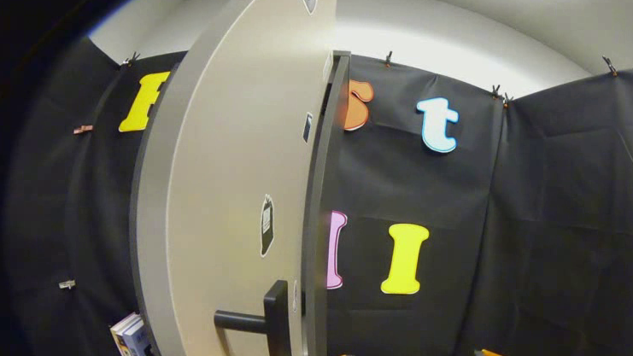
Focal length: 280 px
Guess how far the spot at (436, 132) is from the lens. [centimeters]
97.3 centimeters

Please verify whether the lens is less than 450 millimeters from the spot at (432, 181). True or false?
False

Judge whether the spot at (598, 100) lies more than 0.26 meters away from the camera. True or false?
True

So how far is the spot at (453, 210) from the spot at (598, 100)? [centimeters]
71.9 centimeters

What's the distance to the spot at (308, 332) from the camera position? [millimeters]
399 millimeters

